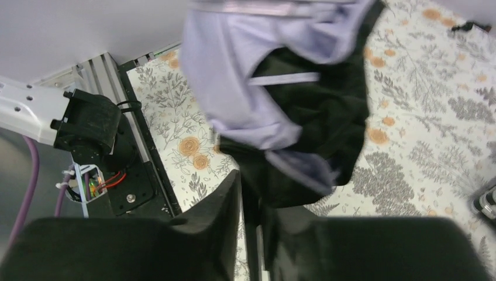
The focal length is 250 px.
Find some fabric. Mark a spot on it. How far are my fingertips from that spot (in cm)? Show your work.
Where the fingertips would meet: at (249, 174), depth ~ 14.9 cm
Fabric: at (250, 118), depth ~ 7.3 cm
Forward = object depth - fingertip depth = 7.3 - 14.9 = -7.6 cm
Right of the fingertips ~ 0.1 cm
Down from the fingertips ~ -2.5 cm
Total distance = sqrt(forward**2 + right**2 + down**2) = sqrt((-7.6)**2 + 0.1**2 + (-2.5)**2) = 8.0 cm
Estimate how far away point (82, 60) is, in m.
0.60
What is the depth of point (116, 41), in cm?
59.9
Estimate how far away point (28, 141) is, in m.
0.49
